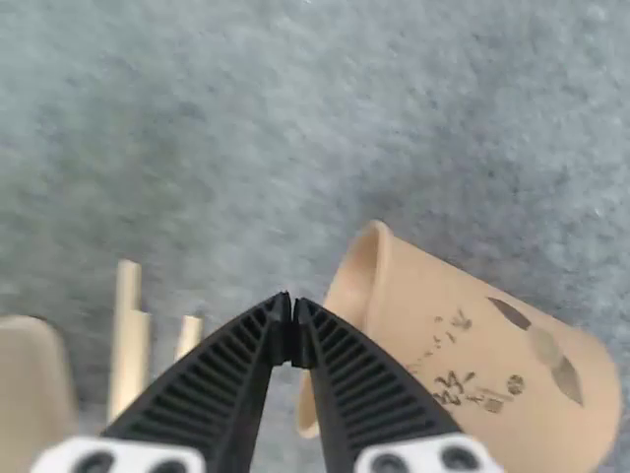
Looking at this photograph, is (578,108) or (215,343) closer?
(215,343)

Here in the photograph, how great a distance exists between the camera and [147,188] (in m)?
0.200

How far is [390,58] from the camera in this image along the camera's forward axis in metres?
0.208

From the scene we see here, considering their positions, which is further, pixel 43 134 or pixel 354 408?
pixel 43 134

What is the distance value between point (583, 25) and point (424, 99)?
0.272 feet

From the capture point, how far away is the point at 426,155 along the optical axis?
200 mm

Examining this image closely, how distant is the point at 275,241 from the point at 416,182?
6.9 centimetres

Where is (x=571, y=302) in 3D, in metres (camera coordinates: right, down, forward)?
(0.105, 0.028, 0.190)

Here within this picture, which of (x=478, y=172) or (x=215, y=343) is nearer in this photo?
(x=215, y=343)

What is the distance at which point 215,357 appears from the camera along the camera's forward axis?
102 mm

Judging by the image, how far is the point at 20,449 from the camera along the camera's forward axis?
159 millimetres

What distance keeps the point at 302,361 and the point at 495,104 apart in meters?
0.151

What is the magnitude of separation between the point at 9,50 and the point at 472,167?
0.755 ft

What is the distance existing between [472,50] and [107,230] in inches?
7.28

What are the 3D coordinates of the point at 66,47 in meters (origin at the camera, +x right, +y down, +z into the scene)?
(-0.125, -0.091, 0.215)

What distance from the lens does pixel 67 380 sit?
18.8 cm

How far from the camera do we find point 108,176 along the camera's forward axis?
201mm

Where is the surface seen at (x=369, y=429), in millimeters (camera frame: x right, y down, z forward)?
(9, 37, 85)

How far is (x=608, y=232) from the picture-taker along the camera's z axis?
0.194 metres

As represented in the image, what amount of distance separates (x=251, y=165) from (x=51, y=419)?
0.132 meters

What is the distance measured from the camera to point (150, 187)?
0.200 meters
